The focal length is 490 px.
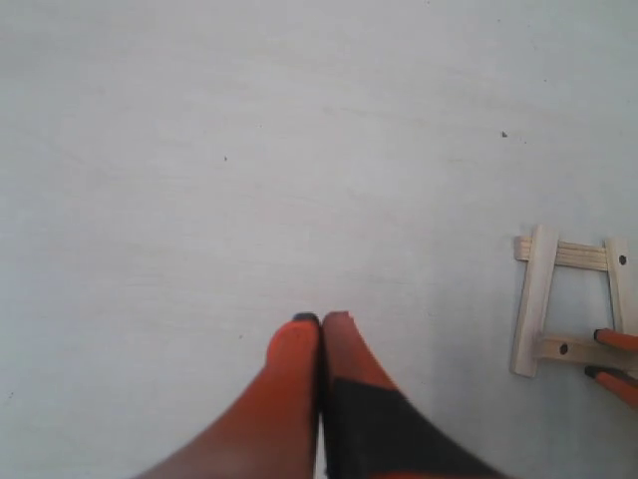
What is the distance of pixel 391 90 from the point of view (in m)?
0.363

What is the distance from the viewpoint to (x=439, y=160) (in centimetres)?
36.6

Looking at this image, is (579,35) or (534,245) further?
(579,35)

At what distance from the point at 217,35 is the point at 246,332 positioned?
0.191 meters

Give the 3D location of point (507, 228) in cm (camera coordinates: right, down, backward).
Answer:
(14.5, 0.8, -37.6)

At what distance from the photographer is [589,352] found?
0.359 meters

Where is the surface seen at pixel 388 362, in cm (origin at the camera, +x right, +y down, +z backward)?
(4.6, 9.5, -31.9)

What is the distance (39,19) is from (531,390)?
0.399 meters

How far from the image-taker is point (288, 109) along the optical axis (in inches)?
13.02

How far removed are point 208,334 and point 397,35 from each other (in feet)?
0.841

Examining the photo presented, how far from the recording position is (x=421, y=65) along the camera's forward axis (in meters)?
0.377

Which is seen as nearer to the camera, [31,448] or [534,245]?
[31,448]

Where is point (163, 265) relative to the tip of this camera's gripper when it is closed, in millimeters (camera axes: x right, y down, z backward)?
(-90, -4, -163)

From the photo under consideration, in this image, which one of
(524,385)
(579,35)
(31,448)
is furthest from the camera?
(579,35)

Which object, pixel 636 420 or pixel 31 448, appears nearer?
pixel 31 448

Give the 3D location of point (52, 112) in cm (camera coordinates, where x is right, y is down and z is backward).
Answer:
(-14.9, -5.9, -27.8)

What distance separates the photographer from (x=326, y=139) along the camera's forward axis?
13.23 inches

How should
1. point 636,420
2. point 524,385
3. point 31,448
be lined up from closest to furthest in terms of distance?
1. point 31,448
2. point 524,385
3. point 636,420

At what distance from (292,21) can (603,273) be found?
0.310m

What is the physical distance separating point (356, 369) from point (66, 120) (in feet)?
0.840

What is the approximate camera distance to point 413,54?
0.377 m

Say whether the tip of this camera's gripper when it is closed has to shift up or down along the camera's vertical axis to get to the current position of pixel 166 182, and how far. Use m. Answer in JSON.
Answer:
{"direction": "up", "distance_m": 0.053}

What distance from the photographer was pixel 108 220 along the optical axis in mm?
277

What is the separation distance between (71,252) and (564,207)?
35.9 cm

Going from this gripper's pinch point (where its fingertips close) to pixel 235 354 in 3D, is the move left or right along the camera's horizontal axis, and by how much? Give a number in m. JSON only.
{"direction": "left", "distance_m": 0.050}

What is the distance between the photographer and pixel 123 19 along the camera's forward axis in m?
0.303

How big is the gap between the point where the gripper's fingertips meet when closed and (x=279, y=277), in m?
0.188
